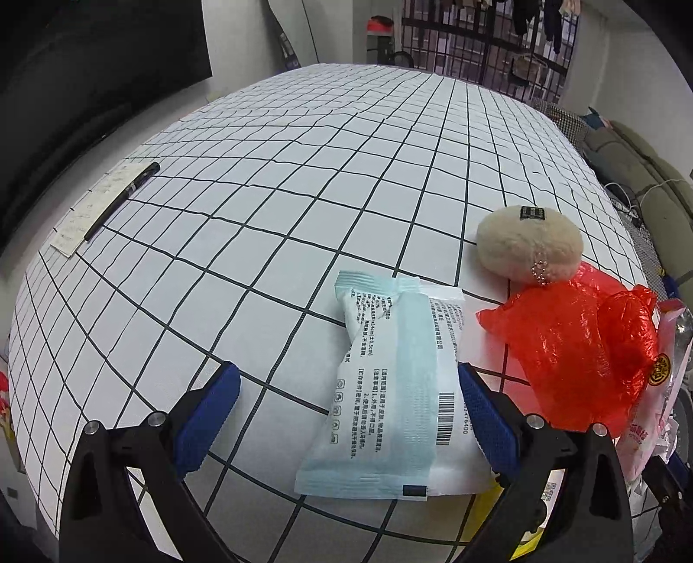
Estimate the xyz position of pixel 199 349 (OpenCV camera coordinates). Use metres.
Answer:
(-0.084, 0.034, 0.132)

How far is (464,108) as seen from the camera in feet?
1.296

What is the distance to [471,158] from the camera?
25.8cm

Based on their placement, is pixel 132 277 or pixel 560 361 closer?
pixel 560 361

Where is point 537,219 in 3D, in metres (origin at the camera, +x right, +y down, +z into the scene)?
(0.112, -0.041, 0.122)

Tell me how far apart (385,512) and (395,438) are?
47mm

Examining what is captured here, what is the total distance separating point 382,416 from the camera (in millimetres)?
89

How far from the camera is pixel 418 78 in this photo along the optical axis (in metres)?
0.553

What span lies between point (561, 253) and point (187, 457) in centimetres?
19.3

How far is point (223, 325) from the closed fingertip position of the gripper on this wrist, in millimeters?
73

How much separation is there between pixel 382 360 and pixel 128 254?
22.9 centimetres

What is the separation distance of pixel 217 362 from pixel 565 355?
174mm

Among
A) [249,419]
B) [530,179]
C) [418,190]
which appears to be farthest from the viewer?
[530,179]

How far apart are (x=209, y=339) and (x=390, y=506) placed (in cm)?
13.0

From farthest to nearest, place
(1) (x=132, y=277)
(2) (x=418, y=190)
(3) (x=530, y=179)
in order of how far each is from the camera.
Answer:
(3) (x=530, y=179)
(2) (x=418, y=190)
(1) (x=132, y=277)

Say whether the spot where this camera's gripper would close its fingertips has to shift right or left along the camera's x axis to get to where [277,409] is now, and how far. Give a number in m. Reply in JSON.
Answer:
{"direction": "left", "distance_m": 0.033}

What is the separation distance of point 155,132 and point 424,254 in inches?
58.56

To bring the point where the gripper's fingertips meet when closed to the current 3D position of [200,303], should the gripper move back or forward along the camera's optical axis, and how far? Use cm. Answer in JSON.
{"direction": "forward", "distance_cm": 1.9}

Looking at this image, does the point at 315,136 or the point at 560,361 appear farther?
the point at 315,136

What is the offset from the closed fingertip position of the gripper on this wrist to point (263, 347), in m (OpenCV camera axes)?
(-0.044, -0.004, 0.004)

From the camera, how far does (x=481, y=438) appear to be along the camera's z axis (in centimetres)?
7.6

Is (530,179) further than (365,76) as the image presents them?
No

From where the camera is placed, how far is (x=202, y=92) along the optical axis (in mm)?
1043

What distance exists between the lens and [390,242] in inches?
6.97

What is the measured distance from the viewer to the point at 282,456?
0.103 metres

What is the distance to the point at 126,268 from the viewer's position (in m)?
0.167

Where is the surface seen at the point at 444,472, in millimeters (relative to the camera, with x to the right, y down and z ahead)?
(37, 68, 78)
